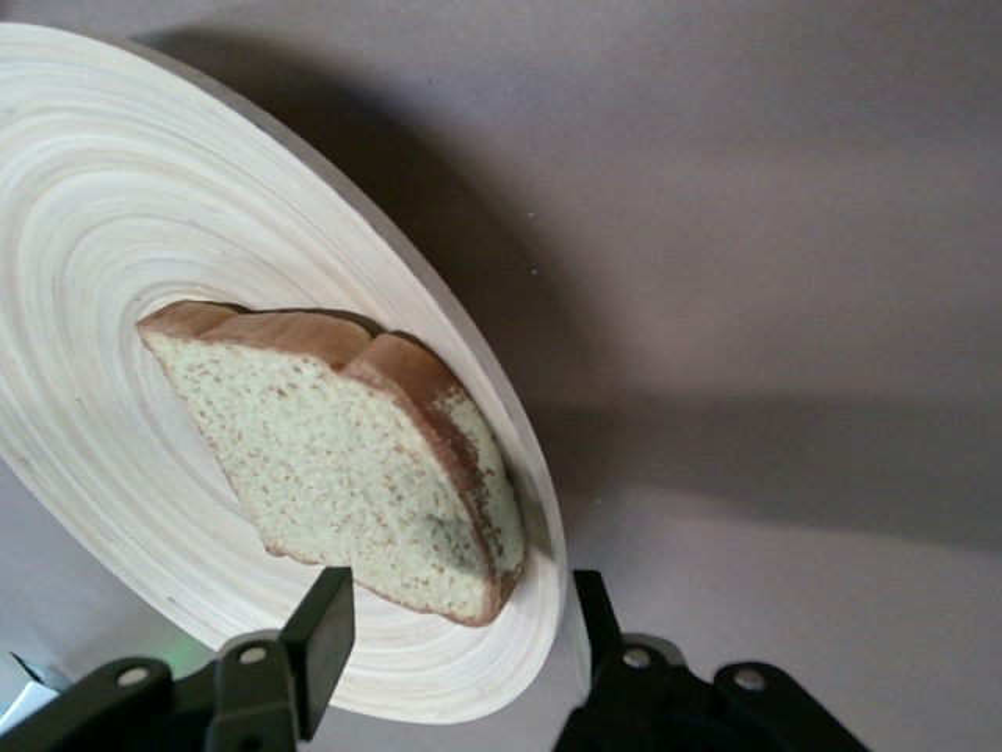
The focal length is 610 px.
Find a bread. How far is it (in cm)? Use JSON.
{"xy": [356, 450], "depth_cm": 17.1}
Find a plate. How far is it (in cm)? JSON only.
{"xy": [154, 191], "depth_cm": 18.5}
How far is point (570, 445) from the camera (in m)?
0.204
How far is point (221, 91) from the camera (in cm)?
13.8
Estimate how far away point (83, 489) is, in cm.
30.3
